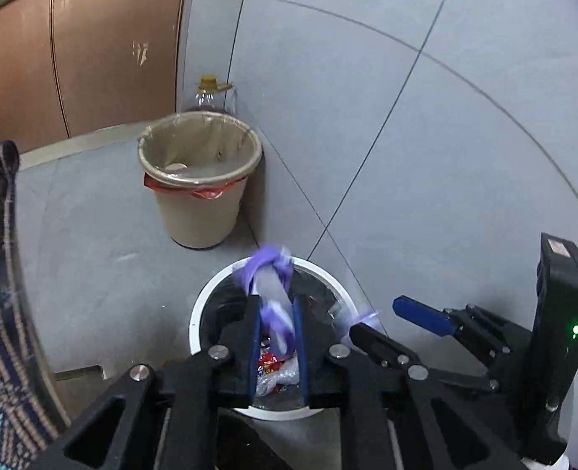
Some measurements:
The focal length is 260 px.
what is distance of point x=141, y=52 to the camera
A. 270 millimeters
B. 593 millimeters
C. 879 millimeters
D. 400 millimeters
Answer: B. 593 millimeters
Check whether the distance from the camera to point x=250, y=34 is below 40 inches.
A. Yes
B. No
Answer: A. Yes
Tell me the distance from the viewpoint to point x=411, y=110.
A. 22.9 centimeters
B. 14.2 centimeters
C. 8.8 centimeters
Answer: A. 22.9 centimeters
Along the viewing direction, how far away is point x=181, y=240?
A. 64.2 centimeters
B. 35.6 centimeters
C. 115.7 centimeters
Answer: A. 64.2 centimeters
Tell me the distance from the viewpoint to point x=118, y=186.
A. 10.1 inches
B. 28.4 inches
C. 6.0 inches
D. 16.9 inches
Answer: B. 28.4 inches
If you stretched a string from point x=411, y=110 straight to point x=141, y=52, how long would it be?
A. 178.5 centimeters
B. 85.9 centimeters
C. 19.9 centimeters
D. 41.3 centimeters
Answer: B. 85.9 centimeters
